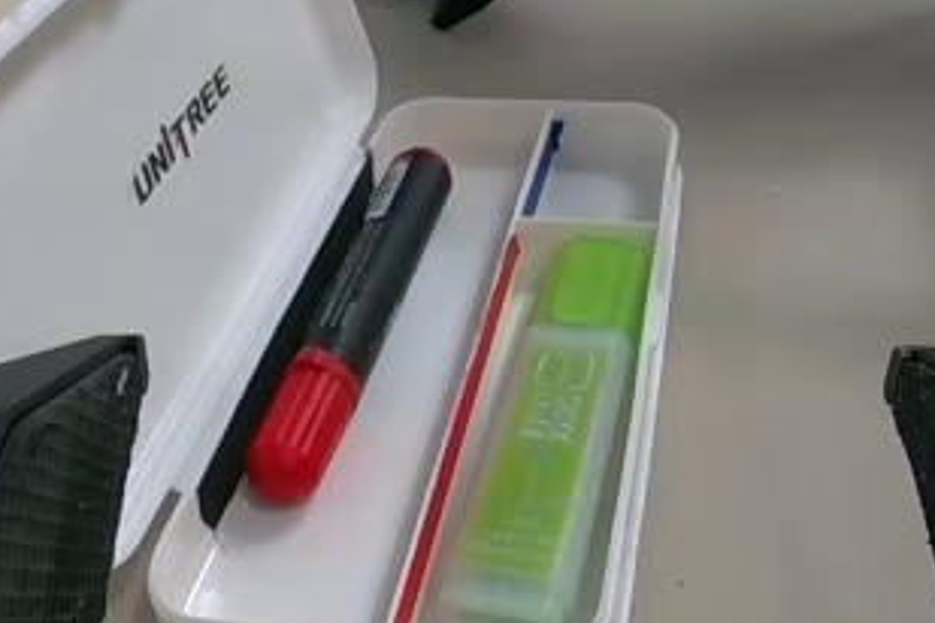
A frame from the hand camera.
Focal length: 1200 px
<question>If the picture were mirrored horizontally, on which side of the red marker at (316, 394) would the green marker at (512, 582) show up, right or left?</question>
<answer>Left.</answer>
<question>Does nudging the green marker at (512, 582) on its left side, as the camera sees it, move it farther or closer, relative to the red marker at (316, 394)?</question>
<answer>Farther.</answer>
